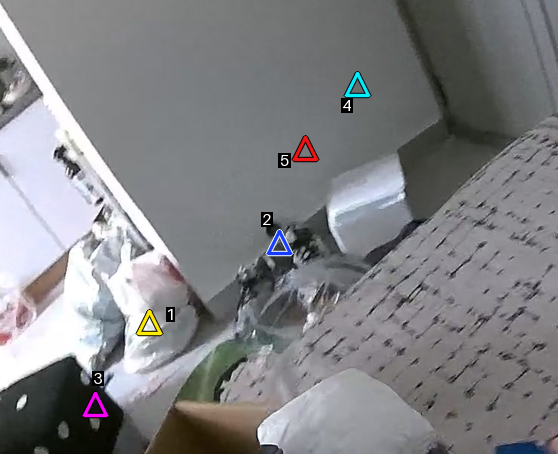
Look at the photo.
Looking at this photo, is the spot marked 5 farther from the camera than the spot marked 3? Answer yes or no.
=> yes
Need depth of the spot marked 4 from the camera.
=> about 1.52 m
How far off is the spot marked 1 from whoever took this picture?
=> about 1.43 m
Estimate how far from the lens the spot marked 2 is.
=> about 1.44 m
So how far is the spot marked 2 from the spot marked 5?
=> about 0.27 m
